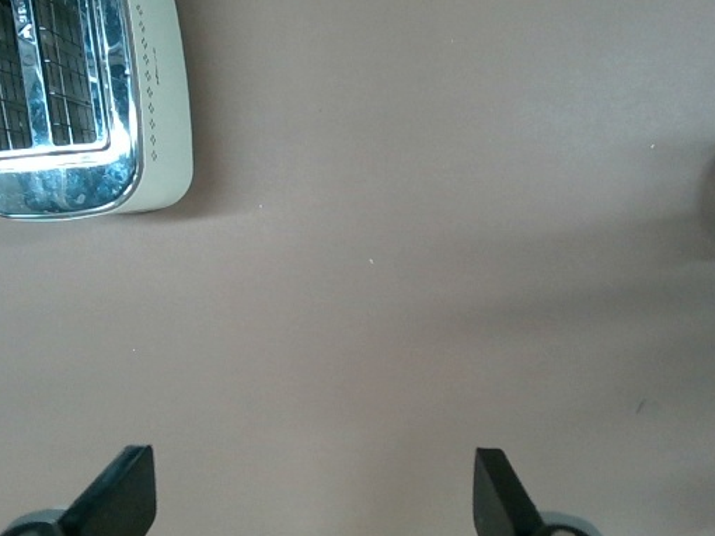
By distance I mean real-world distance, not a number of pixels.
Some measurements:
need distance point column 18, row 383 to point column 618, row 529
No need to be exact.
My estimate is 30 inches.
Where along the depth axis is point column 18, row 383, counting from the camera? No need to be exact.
Estimated at 25 inches.
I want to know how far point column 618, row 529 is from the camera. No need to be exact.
27 inches, roughly.
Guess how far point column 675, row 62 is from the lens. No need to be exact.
Point column 675, row 62 sits about 24 inches away.
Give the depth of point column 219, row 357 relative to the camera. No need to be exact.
Point column 219, row 357 sits about 25 inches away.
